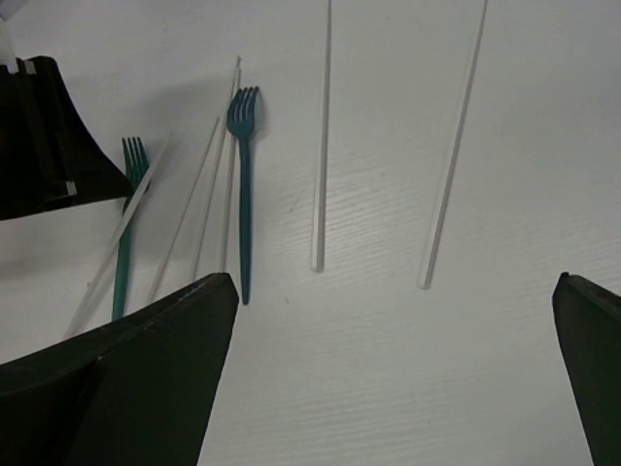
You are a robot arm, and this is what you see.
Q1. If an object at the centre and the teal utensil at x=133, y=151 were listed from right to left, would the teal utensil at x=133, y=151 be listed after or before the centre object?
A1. after

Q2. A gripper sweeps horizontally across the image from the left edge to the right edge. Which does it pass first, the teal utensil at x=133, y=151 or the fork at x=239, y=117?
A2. the teal utensil

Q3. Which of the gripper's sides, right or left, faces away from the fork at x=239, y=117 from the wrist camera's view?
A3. right

